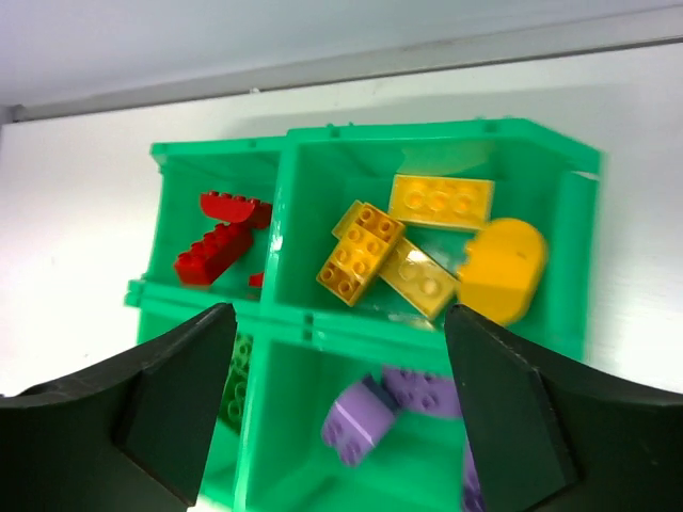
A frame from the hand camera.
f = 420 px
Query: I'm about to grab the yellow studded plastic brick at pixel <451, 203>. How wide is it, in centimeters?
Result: 3cm
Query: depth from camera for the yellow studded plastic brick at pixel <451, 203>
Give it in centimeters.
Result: 27cm
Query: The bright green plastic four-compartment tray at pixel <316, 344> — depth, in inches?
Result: 9in
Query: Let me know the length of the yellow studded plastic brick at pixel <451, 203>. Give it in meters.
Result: 0.06m
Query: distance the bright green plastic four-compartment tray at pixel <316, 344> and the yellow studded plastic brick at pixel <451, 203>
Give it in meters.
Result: 0.12m
